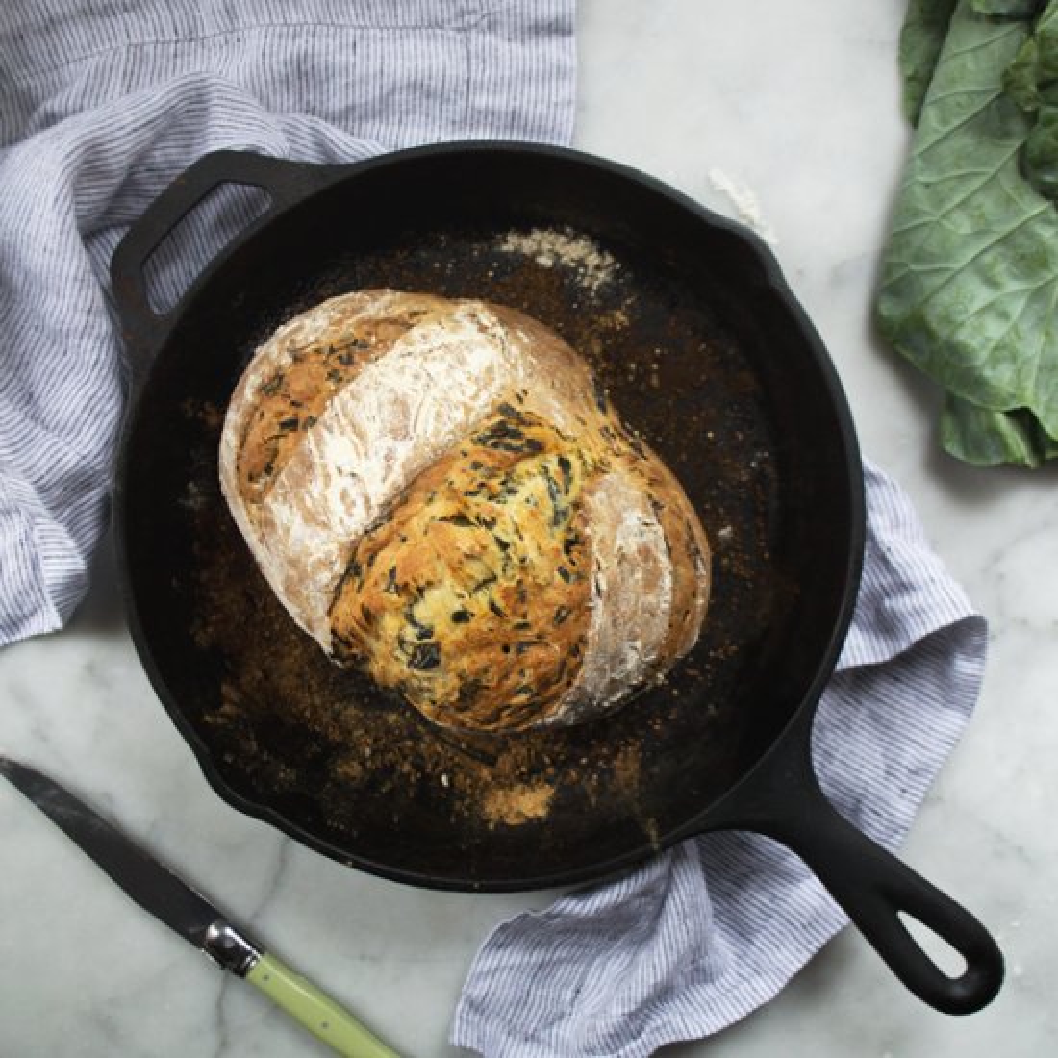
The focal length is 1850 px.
**Question:** I'm curious how long the cast iron skillet at (668, 383) is. Tell me briefly.
**Answer:** 49.8 centimeters.

**Question:** I'm curious how long the skillet long handle at (864, 876) is. Tell me briefly.
**Answer:** 13.0 centimeters.

**Question:** Find the true width of the cast iron skillet at (668, 383). Tell me briefly.
**Answer:** Roughly 32.7 centimeters.

**Question:** Tell me how far into the scene the cast iron skillet at (668, 383) sits, measured from the camera. Answer in a sentence.
**Answer:** The depth is 80.9 centimeters.

